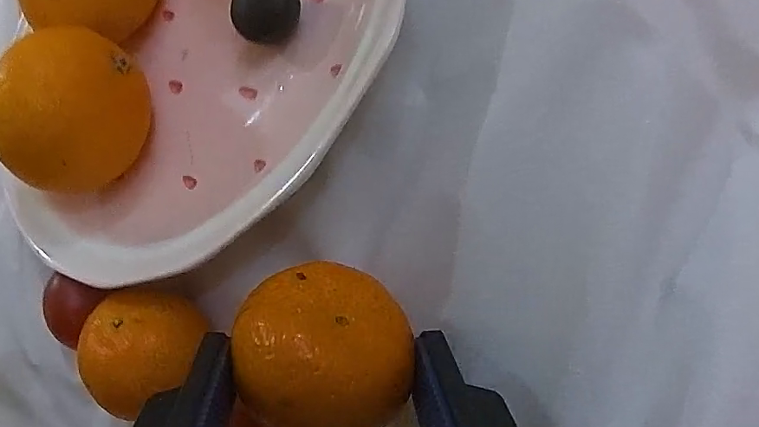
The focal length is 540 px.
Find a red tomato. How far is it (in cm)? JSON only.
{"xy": [68, 301], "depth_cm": 17.1}
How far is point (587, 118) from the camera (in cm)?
11.4
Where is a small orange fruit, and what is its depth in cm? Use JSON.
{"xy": [318, 340], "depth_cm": 10.8}
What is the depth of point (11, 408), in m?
0.20
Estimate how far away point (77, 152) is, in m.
0.16
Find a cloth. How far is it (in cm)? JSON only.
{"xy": [693, 145], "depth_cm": 10.7}
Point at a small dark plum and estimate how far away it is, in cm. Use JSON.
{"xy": [265, 9], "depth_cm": 16.0}
